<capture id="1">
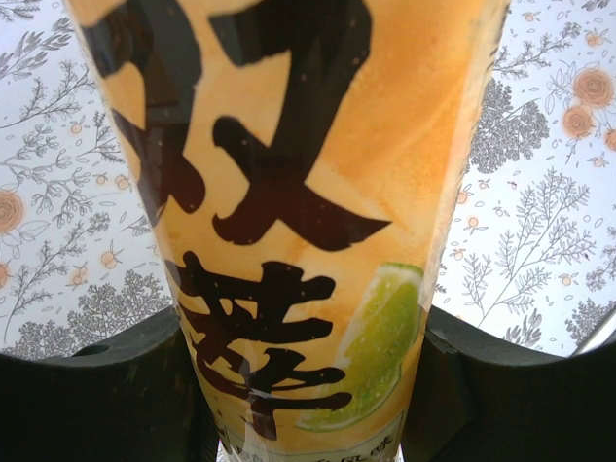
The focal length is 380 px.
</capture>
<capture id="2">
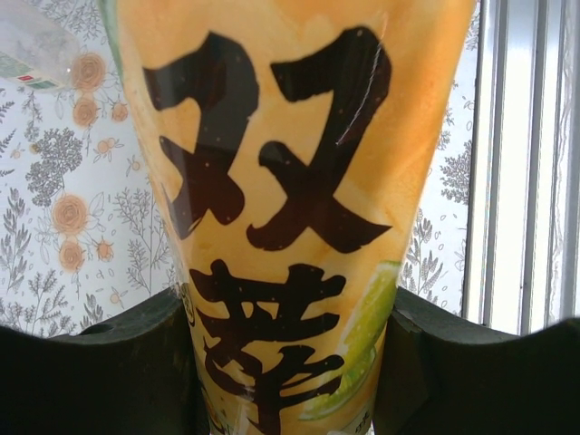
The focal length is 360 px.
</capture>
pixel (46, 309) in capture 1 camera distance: 0.32 m.
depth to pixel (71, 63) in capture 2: 0.36 m.
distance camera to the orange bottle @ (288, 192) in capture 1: 0.05 m.
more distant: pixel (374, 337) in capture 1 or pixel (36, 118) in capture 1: Pixel (36, 118) in capture 1.
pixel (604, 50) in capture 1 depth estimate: 0.38 m.
